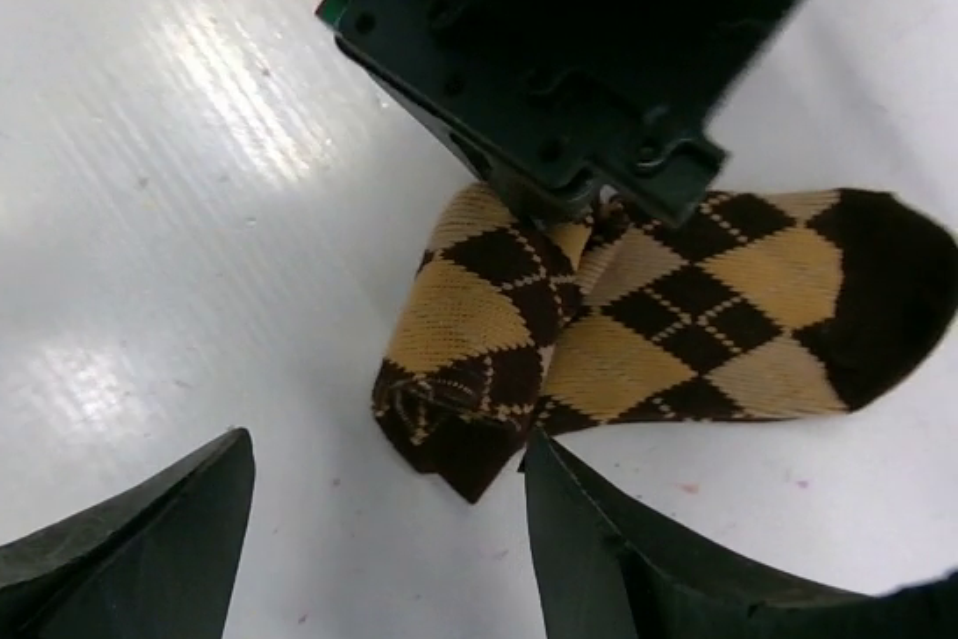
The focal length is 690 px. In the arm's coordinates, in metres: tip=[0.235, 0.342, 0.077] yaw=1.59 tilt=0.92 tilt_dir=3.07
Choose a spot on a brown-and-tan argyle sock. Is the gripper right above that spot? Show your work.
Brown-and-tan argyle sock: at (792, 306)
Going straight down, the gripper lands at: (372, 432)
Offset right in the image ≈ 0.136 m
Offset up in the image ≈ 0.040 m
Image right, in the arm's axes = (cos(yaw), sin(yaw)) = (cos(1.59), sin(1.59)) = (-0.019, 1.000)
Image up, in the arm's axes = (-sin(yaw), cos(yaw)) = (-1.000, -0.019)
Move = offset right × image right + offset up × image up = 0.136 × (-0.019, 1.000) + 0.040 × (-1.000, -0.019) = (-0.043, 0.135) m
New position = tip + move = (0.235, 0.342) + (-0.043, 0.135) = (0.192, 0.477) m
Length of the move = √((-0.043)² + 0.135²) = 0.142 m
Lined up (within 0.02 m)? 0.142 ≥ 0.02, so no
